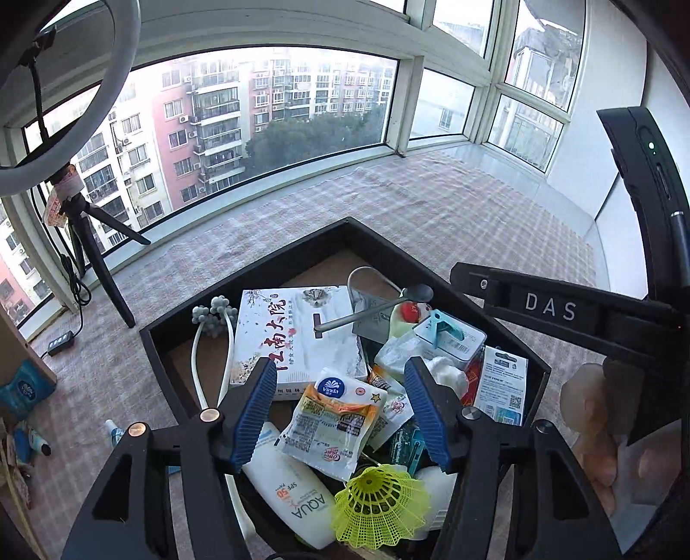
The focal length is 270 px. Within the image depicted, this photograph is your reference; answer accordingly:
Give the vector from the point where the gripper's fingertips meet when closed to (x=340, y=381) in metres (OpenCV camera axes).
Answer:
(0.000, 0.030, 0.056)

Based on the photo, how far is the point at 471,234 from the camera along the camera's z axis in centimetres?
47.8

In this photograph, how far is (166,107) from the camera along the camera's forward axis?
0.27 meters

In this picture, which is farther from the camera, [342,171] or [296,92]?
[342,171]

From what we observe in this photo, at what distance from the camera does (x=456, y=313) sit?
30.4 cm

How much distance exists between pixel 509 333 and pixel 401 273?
160mm

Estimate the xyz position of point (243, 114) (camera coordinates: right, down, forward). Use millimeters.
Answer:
(-181, -328, 384)

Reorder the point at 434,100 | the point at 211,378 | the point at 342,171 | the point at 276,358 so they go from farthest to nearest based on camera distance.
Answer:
the point at 434,100
the point at 342,171
the point at 211,378
the point at 276,358

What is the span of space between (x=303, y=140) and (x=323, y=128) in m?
0.06

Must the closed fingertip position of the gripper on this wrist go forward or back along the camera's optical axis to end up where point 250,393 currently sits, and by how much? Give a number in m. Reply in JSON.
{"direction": "back", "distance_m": 0.044}

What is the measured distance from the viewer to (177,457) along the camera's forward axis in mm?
59

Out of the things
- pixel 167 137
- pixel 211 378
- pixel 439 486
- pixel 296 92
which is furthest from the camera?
pixel 296 92

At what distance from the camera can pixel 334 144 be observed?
0.59 metres

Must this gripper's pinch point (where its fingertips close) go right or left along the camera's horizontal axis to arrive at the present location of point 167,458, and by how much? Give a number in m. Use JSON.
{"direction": "left", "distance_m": 0.055}

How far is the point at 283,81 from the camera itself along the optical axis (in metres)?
0.39

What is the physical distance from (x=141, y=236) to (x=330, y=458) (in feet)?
1.36

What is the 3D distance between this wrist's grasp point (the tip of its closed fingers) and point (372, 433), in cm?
10.0

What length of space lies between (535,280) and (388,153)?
2.475 ft

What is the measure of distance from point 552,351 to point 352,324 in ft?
1.07

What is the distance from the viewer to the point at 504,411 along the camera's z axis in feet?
0.64

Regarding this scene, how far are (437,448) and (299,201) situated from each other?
489 mm

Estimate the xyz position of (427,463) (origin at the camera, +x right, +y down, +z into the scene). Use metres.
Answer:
(0.074, 0.147, 0.184)

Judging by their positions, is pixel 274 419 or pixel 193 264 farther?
pixel 193 264

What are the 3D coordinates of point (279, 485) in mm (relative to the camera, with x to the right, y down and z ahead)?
(-45, 140, 151)

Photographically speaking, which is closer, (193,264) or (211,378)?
(211,378)

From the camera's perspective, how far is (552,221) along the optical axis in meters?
0.62

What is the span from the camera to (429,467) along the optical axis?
180 millimetres
